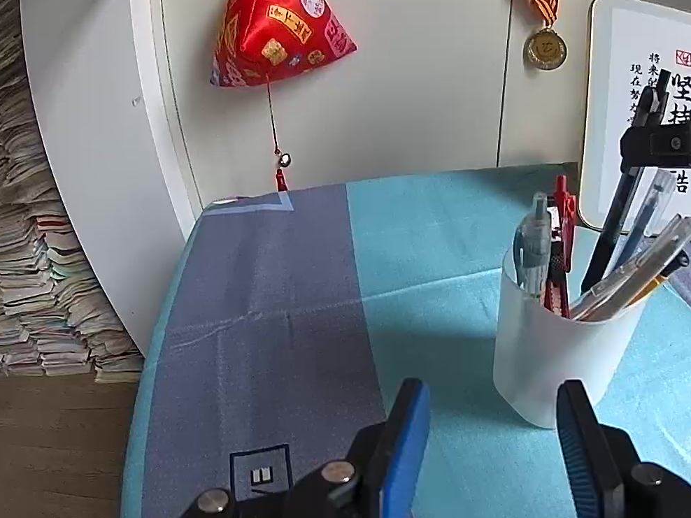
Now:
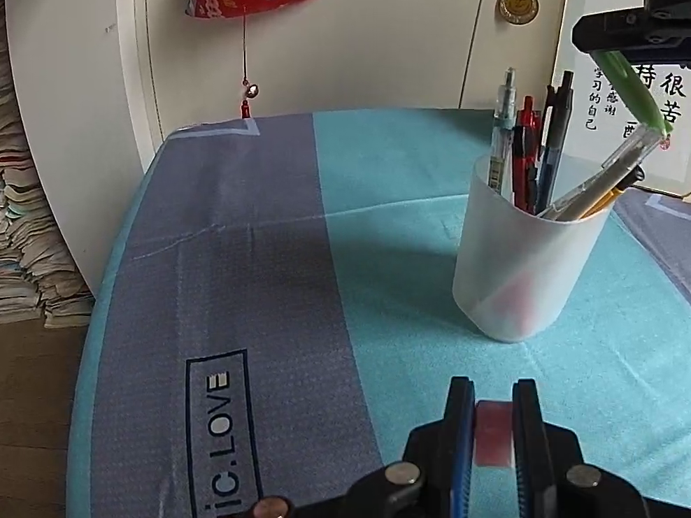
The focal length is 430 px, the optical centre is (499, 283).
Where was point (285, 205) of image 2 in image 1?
[321, 289]
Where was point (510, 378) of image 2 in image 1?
[553, 467]
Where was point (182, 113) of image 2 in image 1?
[220, 179]
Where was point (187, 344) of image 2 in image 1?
[230, 438]
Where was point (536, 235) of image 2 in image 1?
[570, 336]
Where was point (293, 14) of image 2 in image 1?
[318, 77]
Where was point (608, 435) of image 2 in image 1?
out of view
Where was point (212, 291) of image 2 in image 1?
[253, 382]
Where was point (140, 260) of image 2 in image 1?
[180, 348]
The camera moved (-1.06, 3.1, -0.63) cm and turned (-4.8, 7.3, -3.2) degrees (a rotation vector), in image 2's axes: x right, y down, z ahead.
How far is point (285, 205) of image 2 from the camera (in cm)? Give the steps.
Same point in image 1: (321, 289)
Lens distortion: too large to triangulate
Depth ≈ 30.2 cm
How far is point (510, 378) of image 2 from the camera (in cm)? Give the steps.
Same point in image 1: (553, 467)
Lens distortion: too large to triangulate
Depth ≈ 24.2 cm
